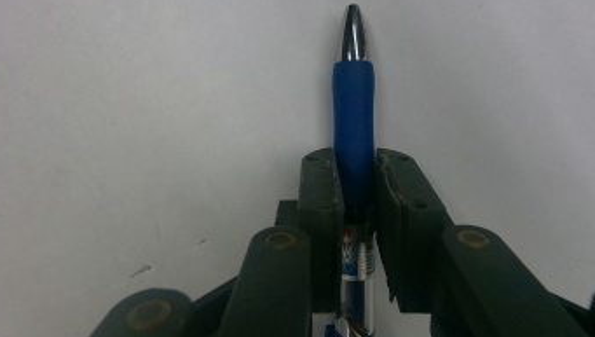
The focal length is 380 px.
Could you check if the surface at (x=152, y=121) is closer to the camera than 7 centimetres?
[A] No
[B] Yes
A
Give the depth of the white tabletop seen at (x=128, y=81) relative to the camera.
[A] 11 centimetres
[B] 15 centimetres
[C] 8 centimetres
A
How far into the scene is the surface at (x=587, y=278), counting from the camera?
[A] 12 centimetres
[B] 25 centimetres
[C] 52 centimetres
A
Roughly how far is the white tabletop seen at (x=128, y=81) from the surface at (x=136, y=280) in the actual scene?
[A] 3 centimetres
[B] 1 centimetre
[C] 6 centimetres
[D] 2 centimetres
C
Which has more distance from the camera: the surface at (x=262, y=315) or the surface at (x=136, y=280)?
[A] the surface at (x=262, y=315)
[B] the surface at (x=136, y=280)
B
